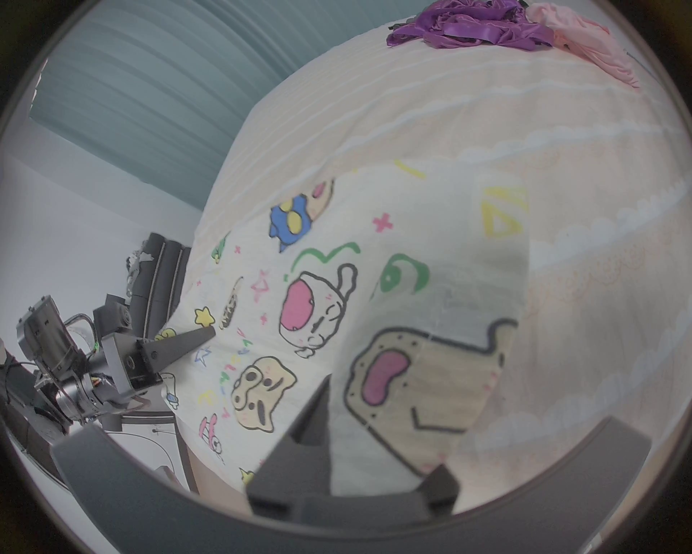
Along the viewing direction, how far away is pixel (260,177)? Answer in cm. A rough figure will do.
Looks like 25 cm.
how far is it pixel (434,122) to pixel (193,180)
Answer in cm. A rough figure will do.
About 211 cm, straight-line.
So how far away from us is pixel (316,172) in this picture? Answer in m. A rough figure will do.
About 0.17 m.
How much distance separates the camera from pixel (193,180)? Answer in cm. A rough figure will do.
Pixel (193,180) sits about 134 cm away.
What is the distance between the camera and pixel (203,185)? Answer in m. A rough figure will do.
The depth is 1.44 m.
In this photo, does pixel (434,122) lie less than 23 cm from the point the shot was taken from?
Yes.
